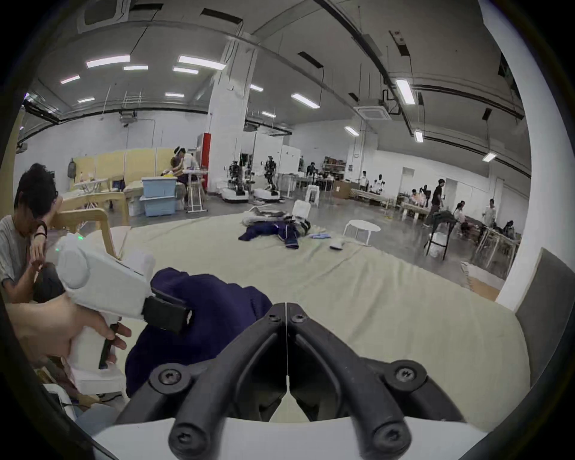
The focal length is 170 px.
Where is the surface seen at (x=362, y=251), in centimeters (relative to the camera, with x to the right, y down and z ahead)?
(39.4, 11.2, 84.2)

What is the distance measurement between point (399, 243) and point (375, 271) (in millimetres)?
2539

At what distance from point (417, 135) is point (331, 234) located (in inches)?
303.86

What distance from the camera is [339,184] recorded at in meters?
7.40

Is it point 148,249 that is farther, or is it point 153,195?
point 153,195

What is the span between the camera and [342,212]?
4.38 meters

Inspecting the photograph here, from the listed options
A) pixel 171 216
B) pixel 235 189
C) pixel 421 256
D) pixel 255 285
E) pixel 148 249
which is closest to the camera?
pixel 255 285

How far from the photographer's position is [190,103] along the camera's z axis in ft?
19.69

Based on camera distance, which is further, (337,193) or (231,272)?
(337,193)

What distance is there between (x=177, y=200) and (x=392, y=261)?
3300 millimetres

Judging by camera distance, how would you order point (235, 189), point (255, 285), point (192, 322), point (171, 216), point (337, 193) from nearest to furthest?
point (192, 322) → point (255, 285) → point (171, 216) → point (235, 189) → point (337, 193)

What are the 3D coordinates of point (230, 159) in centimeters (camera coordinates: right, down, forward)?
(-155.2, -191.9, 419.2)

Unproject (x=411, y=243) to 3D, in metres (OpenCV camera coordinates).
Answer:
(2.369, 0.251, 2.696)

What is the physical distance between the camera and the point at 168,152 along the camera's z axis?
12.939 ft

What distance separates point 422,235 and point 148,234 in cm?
492.1

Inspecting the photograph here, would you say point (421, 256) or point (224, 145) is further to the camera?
point (224, 145)

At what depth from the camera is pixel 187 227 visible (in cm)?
87.7

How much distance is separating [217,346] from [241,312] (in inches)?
2.99

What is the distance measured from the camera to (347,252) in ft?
2.65

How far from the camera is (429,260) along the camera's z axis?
2026 millimetres

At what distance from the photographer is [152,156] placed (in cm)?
356.5

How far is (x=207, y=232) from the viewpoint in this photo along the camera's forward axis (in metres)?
0.84

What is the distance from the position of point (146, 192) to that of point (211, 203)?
1.55 meters
